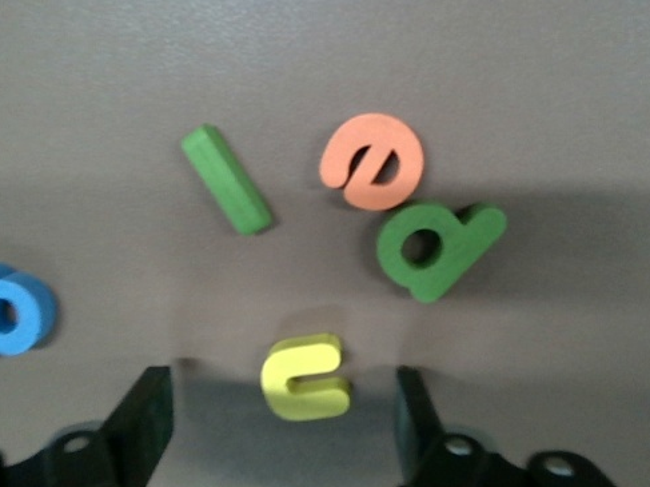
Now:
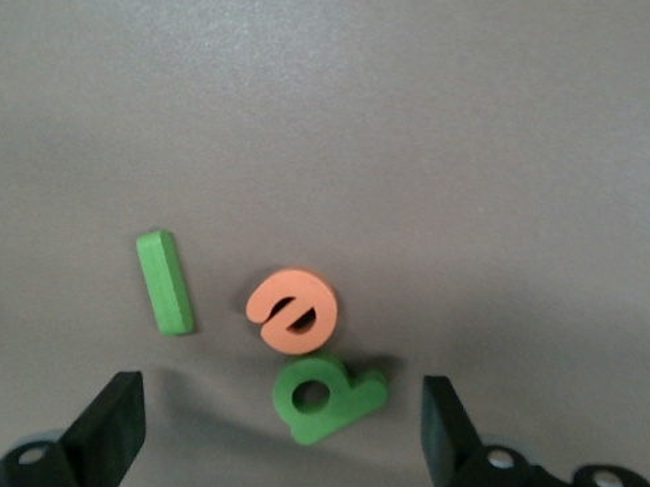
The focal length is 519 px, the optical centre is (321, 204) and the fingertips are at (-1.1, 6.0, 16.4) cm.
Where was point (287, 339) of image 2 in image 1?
[375, 194]
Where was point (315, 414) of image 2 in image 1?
[432, 265]
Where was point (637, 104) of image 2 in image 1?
out of view
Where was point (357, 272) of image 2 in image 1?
[428, 102]
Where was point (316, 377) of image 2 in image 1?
[421, 225]
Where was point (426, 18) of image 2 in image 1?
out of view
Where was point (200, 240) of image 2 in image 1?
[249, 124]
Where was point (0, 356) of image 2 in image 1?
[92, 316]
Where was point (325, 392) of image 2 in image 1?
[435, 240]
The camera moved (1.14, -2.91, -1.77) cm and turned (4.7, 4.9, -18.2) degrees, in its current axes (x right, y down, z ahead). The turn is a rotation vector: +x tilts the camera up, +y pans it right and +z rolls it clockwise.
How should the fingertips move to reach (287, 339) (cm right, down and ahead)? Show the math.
In image 1: (375, 194)
Lens distortion: small
Without the rotation = (375, 194) rotated by (-4.7, -4.9, 18.2) degrees = (325, 246)
Parallax in y = 246 - 339 = -93 px
Pixels from centre = 246 - 204 = 42 px
Depth = (focal length * move down - pixels from centre * move ahead) / parallax = (519 * (-2.91) - 42 * (-1.77)) / (-93) = (-1510.29 - (-74.34)) / (-93) = -1435.95 / (-93) = 15.4 cm
Right of the camera = (x - centre x) * depth / focal length = (287 - 321) * 15.4 / 519 = -1.0 cm
Down from the camera = (y - centre y) * depth / focal length = (339 - 204) * 15.4 / 519 = 4.0 cm
Offset = (right, down, depth) - fingertips = (-1.0, 4.0, 15.4) - (-1.1, 6.0, 16.4) = (0.1, -2.0, -1.0) cm
Is that point where the fingertips would close? no
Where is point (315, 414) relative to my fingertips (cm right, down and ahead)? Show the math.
In image 1: (432, 265)
Lens distortion: small
Without the rotation = (432, 265) rotated by (-4.7, -4.9, 18.2) degrees = (357, 332)
Parallax in y = 332 - 414 = -82 px
Pixels from centre = 332 - 204 = 128 px
Depth = (focal length * move down - pixels from centre * move ahead) / parallax = (519 * (-2.91) - 128 * (-1.77)) / (-82) = (-1510.29 - (-226.56)) / (-82) = -1283.73 / (-82) = 15.7 cm
Right of the camera = (x - centre x) * depth / focal length = (315 - 321) * 15.7 / 519 = -0.2 cm
Down from the camera = (y - centre y) * depth / focal length = (414 - 204) * 15.7 / 519 = 6.4 cm
Offset = (right, down, depth) - fingertips = (-0.2, 6.4, 15.7) - (-1.1, 6.0, 16.4) = (0.9, 0.4, -0.7) cm
Is that point where the fingertips would close? yes
